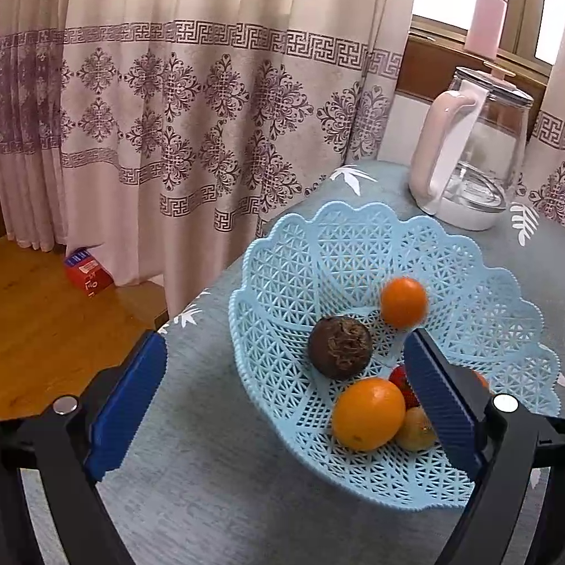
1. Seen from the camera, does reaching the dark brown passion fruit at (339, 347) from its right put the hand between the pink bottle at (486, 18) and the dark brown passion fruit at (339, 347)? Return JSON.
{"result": "yes"}
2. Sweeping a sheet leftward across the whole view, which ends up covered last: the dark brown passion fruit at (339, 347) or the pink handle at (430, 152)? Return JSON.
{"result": "the dark brown passion fruit"}
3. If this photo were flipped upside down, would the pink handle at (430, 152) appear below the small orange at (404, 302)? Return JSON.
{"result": "yes"}
